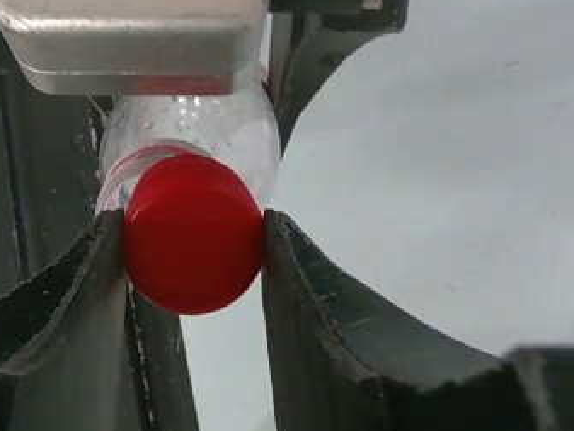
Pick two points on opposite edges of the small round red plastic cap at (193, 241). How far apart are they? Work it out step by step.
True span ≈ 3.3 cm
Opposite edges: (193, 155), (193, 314)
Span in the image = 314 - 155 = 159 px
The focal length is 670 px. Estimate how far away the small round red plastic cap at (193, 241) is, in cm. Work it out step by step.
Depth = focal length * true span / span in the image = 670 * 3.3 / 159 = 13.9 cm
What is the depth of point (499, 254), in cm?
39.4
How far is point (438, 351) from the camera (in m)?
0.072
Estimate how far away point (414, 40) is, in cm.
42.6
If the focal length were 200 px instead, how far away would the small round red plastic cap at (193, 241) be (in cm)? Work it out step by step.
Depth = focal length * true span / span in the image = 200 * 3.3 / 159 = 4.2 cm
